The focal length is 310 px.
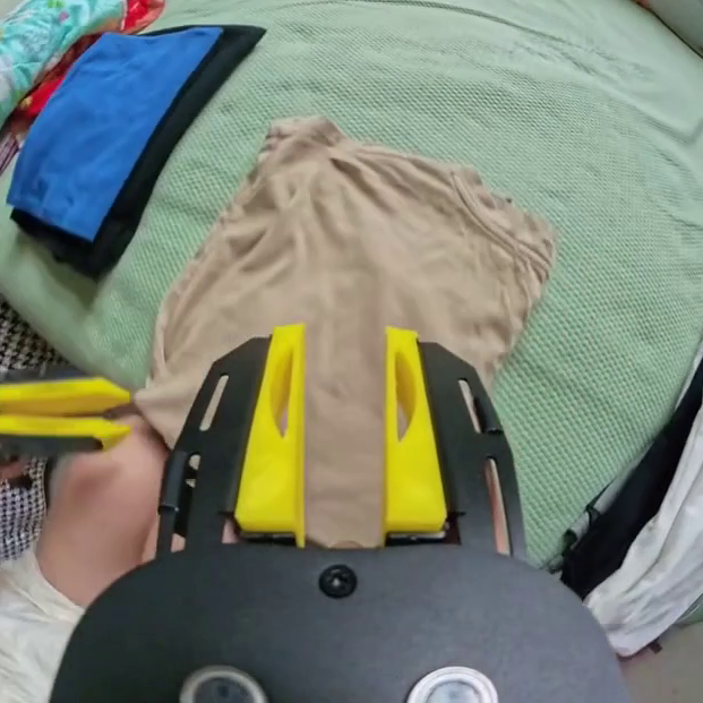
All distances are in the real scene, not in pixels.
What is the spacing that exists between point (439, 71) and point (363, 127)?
127 millimetres

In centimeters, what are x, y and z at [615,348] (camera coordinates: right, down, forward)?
(24.5, -0.1, 23.3)

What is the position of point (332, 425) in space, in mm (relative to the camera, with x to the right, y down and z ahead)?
(-15, 57, 242)

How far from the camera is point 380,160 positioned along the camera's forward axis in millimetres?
261

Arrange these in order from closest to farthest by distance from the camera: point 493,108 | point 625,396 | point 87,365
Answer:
point 625,396, point 493,108, point 87,365

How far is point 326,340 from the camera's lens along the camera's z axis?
24.8 cm

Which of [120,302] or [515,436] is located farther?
[120,302]

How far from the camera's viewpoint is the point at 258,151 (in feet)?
0.89

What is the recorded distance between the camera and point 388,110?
10.50 inches

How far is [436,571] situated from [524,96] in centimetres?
43.0

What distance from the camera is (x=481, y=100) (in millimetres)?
260

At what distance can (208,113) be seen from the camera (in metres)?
0.27

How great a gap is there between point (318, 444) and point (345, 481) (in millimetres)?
38

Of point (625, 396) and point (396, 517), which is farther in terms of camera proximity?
point (625, 396)

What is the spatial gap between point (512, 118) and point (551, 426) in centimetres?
31.6

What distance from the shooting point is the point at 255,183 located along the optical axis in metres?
0.27

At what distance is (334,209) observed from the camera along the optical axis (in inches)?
10.27

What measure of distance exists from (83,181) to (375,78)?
1.109 feet

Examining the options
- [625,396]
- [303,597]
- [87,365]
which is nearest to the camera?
[303,597]

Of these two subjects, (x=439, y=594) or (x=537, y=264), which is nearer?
(x=439, y=594)

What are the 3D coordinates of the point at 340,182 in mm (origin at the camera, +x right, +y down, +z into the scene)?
(-10, -153, 262)

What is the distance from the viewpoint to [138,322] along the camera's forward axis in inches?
10.84

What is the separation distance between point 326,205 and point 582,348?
0.26 metres
